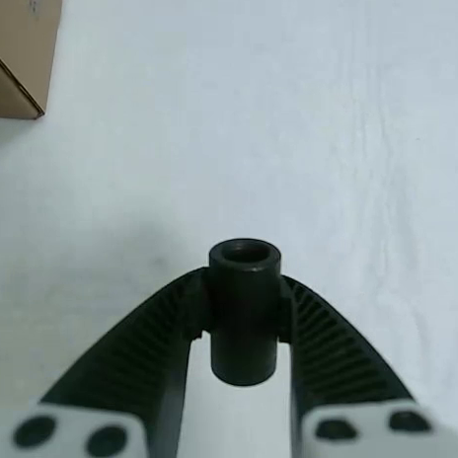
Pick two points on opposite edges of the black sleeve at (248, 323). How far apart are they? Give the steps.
Real span ≈ 4.3 cm
Endpoints: (245, 239), (251, 385)
Apparent span = √((251 − 245)² + (385 − 239)²) = 146 px
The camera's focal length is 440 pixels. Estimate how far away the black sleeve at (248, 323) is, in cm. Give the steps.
Depth = focal length × real span / apparent span = 440 × 4.3 / 146 = 13.0 cm
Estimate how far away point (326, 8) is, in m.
0.22
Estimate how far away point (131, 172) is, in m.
0.20
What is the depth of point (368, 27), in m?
0.22
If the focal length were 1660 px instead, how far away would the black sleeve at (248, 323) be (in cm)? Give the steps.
Depth = focal length × real span / apparent span = 1660 × 4.3 / 146 = 48.9 cm
